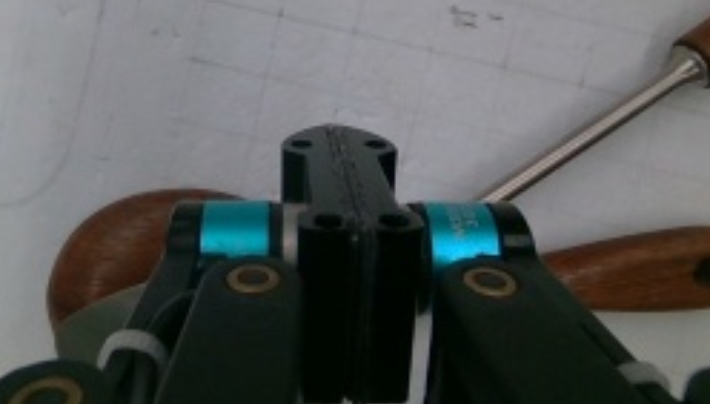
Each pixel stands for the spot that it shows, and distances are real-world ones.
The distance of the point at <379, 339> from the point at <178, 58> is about 13.9 cm.
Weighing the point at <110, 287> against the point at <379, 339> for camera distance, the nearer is the point at <379, 339>.
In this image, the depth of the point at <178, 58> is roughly 18.7 cm.
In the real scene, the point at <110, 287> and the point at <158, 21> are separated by 8.4 cm, point to point.
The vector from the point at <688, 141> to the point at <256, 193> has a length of 13.3 cm.
